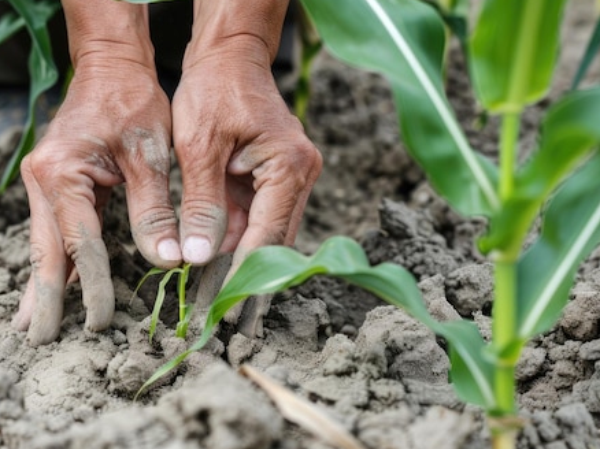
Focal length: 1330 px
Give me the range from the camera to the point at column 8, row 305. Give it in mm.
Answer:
854 mm
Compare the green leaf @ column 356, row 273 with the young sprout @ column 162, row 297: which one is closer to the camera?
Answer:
the green leaf
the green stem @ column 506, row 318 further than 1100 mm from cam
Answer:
no
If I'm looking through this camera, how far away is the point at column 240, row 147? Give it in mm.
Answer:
812 mm
